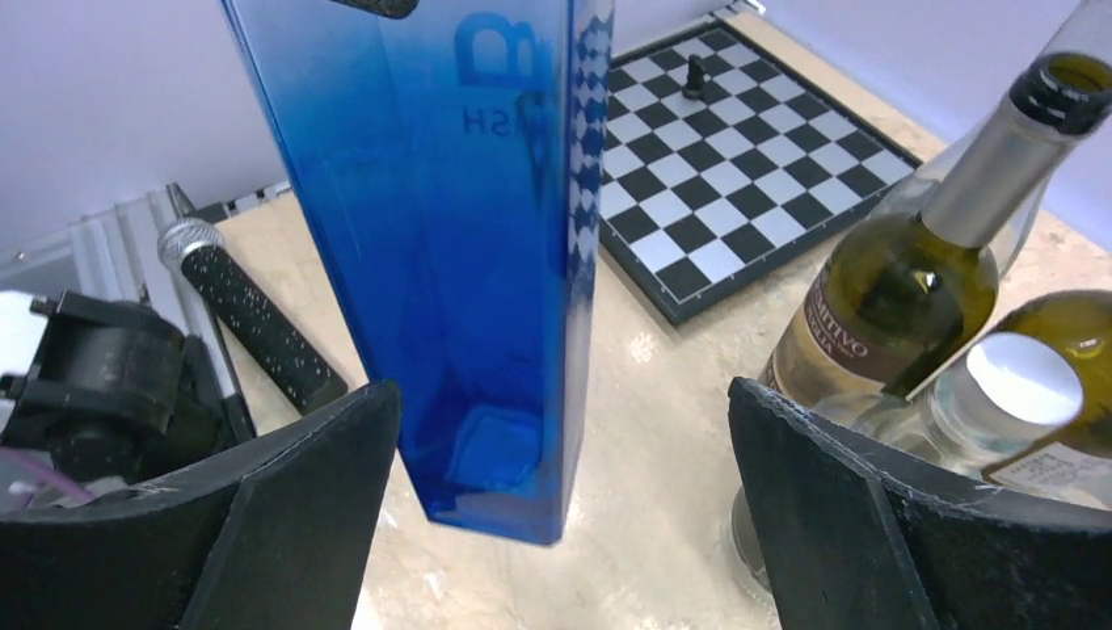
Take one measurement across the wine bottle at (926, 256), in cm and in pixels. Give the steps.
Real span ~ 16.2 cm
Edges: (846, 390), (1048, 55)
Span in the image = sqrt((1048 - 846)**2 + (390 - 55)**2) = 391 px
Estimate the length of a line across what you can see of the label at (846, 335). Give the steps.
Real span ~ 5.7 cm
Edges: (809, 293), (887, 381)
Span in the image = sqrt((887 - 809)**2 + (381 - 293)**2) = 118 px
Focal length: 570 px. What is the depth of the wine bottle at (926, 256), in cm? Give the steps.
Distance from the camera = focal length * real span / span in the image = 570 * 16.2 / 391 = 23.6 cm
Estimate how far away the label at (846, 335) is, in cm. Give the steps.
Distance from the camera = focal length * real span / span in the image = 570 * 5.7 / 118 = 27.5 cm
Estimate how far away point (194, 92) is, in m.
0.503
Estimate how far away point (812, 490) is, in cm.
10.0
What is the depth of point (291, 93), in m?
0.090
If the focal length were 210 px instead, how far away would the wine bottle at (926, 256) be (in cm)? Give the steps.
Distance from the camera = focal length * real span / span in the image = 210 * 16.2 / 391 = 8.7 cm
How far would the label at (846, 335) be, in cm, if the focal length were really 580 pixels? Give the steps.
Distance from the camera = focal length * real span / span in the image = 580 * 5.7 / 118 = 28.0 cm
